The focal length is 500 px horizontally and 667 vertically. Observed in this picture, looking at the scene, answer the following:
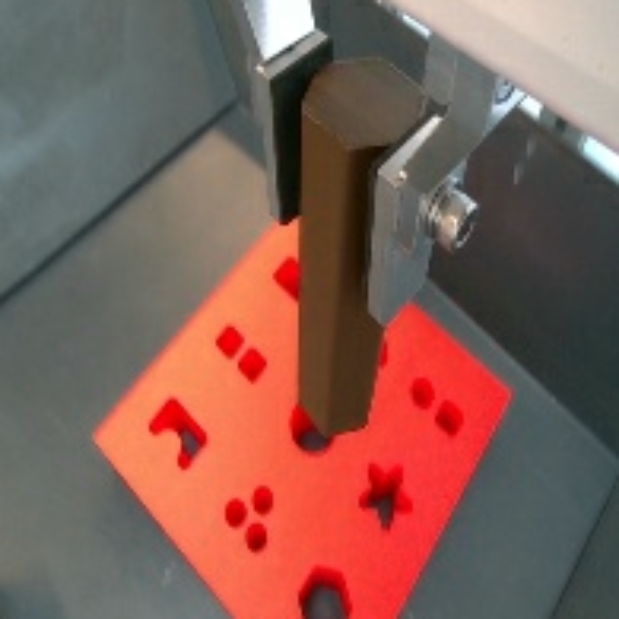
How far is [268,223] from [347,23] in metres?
0.161

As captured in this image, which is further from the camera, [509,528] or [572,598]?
[509,528]

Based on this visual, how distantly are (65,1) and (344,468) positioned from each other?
0.429 metres

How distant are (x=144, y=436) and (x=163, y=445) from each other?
0.016 meters

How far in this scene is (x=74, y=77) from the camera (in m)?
0.498

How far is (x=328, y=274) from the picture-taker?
0.489ft

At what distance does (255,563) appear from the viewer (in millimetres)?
332

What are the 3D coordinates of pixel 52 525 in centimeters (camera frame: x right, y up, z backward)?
(-20.4, -12.9, -39.0)

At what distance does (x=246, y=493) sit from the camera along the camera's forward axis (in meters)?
0.351

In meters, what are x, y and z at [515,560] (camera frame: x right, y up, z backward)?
(0.163, -0.149, -0.381)

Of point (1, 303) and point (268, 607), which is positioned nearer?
point (268, 607)

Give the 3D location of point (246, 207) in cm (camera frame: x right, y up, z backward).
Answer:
(-6.6, 7.9, -52.3)

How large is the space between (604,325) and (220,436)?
0.304m

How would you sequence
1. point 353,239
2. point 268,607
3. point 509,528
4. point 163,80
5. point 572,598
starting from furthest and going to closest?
point 163,80 > point 509,528 > point 572,598 > point 268,607 > point 353,239

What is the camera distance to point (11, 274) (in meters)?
0.473

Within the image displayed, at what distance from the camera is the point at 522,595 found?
14.56 inches

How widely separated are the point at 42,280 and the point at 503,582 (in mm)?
460

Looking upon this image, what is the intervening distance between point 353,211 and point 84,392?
37.6cm

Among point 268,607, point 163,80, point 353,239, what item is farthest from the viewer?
point 163,80

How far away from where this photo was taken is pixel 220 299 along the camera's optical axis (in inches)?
16.45

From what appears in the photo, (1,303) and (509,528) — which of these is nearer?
(509,528)

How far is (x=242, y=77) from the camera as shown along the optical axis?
1.868 ft

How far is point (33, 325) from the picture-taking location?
0.463 metres
